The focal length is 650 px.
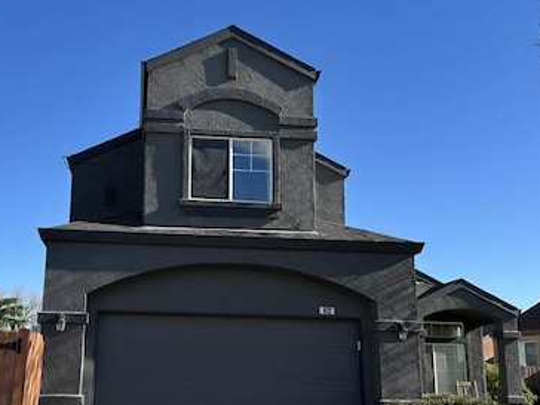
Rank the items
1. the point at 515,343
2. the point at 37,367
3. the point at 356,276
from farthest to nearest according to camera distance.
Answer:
the point at 515,343, the point at 356,276, the point at 37,367

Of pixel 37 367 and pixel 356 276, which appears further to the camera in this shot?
pixel 356 276

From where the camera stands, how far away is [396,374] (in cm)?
1230

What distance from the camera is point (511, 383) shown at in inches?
661

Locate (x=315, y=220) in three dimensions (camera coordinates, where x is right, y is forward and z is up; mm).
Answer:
(901, 13501, -370)

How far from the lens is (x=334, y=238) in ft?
42.2

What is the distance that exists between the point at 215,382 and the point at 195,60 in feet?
21.6

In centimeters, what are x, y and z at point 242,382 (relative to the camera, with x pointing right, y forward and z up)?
(-51, 1204, -335)

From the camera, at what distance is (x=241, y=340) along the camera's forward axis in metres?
12.3

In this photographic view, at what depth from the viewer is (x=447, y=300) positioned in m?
16.5

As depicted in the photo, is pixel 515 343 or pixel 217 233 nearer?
pixel 217 233

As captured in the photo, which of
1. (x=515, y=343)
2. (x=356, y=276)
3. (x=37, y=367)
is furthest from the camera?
(x=515, y=343)

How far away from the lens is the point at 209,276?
12384mm

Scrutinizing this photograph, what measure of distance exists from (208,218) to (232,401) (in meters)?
3.50

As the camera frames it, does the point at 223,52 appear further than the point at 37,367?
Yes

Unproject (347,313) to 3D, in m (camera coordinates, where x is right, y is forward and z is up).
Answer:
(1.49, 12.80, -2.16)

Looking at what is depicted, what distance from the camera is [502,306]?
675 inches

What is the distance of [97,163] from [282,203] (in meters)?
4.58

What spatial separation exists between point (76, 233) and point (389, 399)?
6492mm

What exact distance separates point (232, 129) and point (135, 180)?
2.43 metres

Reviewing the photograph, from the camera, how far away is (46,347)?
11.2m

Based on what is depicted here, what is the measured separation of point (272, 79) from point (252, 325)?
5.22 meters

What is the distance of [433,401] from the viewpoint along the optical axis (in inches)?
457
